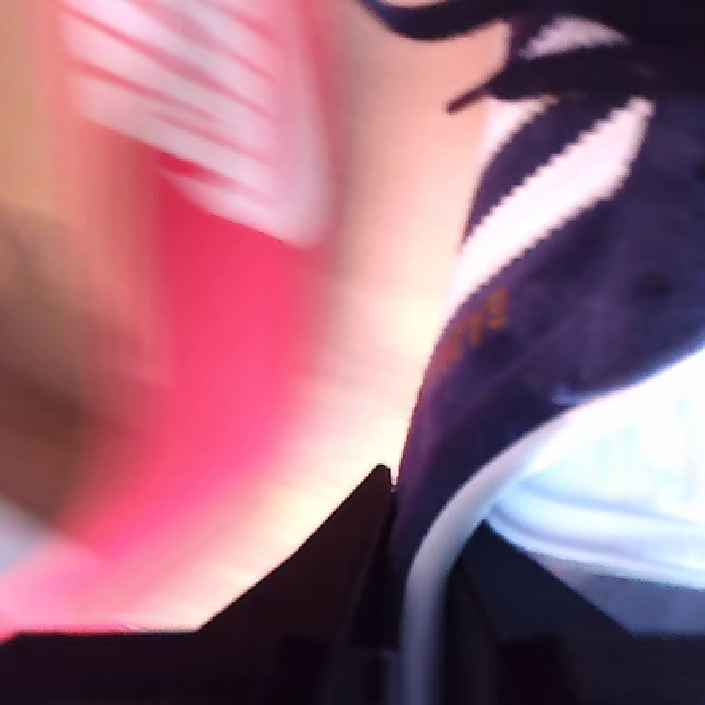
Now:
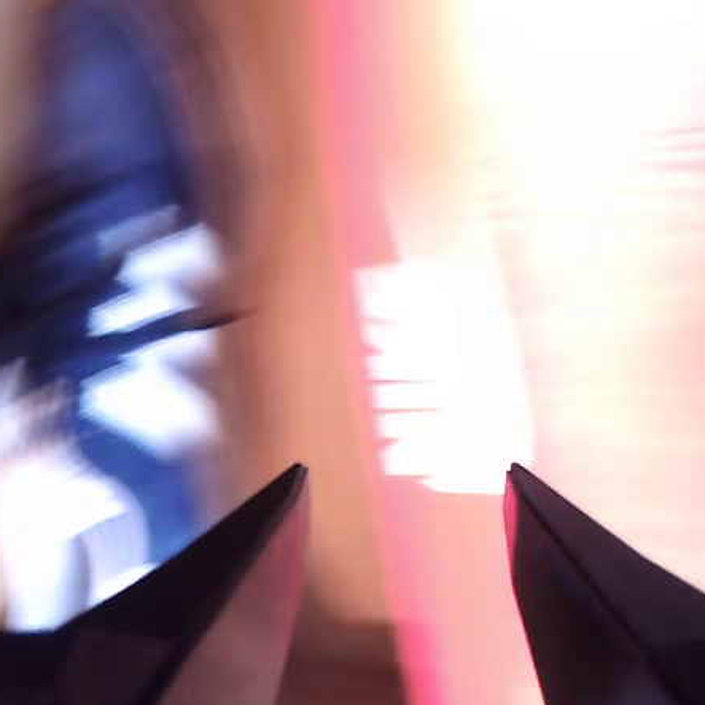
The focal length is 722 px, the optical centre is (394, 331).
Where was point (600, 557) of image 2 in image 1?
on the gripper
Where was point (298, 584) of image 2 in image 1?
on the gripper
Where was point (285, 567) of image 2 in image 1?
on the gripper
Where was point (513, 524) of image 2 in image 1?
on the gripper
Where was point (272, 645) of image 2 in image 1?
on the gripper
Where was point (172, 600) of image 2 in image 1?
on the gripper
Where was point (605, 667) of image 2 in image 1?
on the gripper
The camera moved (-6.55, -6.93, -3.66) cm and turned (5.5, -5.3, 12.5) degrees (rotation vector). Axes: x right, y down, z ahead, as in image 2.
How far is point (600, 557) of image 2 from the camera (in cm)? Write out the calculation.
In image 1: it moves with the camera, so can't triangulate
Estimated depth ≈ 9.5 cm
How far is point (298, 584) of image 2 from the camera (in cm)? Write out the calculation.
In image 1: it moves with the camera, so can't triangulate
Estimated depth ≈ 11.8 cm
